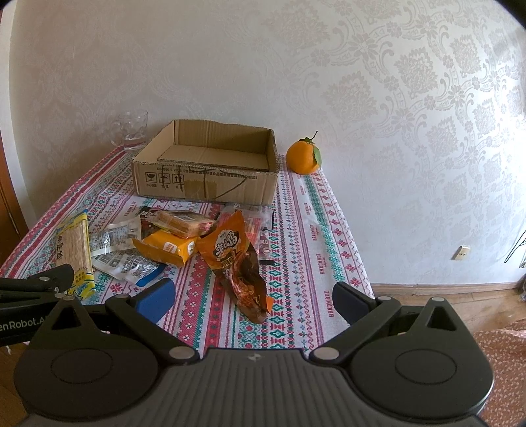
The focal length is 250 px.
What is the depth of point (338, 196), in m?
0.715
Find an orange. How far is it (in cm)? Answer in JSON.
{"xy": [304, 156], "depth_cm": 54.2}
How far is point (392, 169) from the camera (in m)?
0.652
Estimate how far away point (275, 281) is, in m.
0.308
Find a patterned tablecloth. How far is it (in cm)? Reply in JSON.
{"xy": [309, 236], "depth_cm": 39.0}
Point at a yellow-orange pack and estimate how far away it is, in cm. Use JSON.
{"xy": [168, 248], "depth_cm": 27.4}
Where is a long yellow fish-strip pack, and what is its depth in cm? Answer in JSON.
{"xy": [74, 253], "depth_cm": 25.7}
